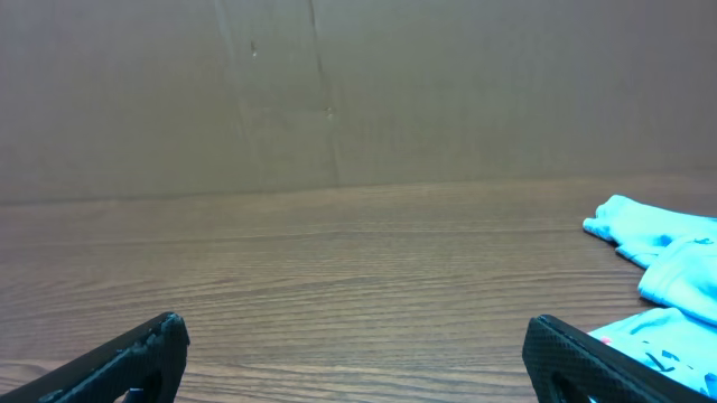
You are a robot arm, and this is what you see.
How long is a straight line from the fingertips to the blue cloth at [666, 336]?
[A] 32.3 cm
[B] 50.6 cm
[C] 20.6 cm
[A]
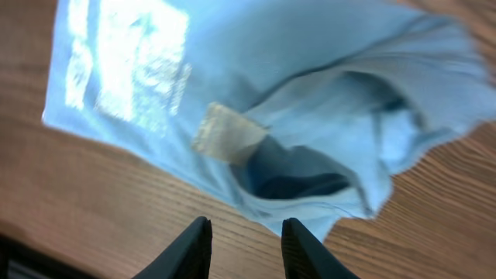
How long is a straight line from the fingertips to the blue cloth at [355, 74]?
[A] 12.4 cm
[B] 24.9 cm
[A]
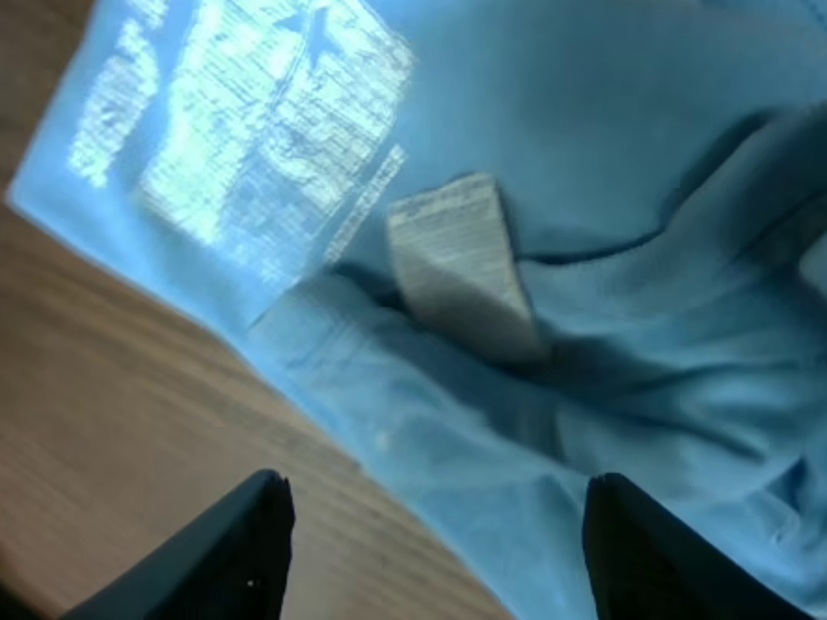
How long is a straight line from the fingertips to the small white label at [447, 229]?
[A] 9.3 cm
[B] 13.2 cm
[A]
